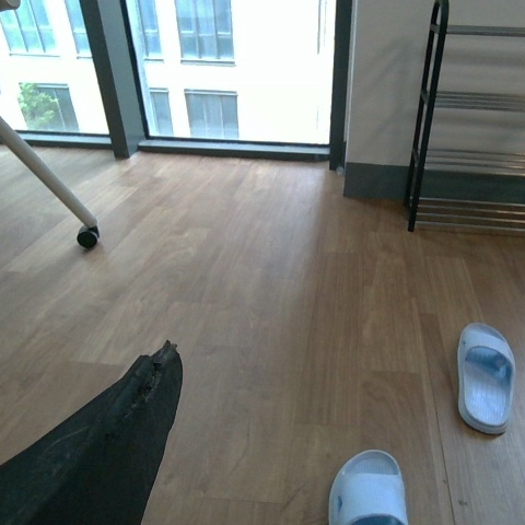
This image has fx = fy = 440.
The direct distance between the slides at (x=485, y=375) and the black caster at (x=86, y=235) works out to 40.2 inches.
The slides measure 3.6 inches across.
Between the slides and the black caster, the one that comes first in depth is the slides.
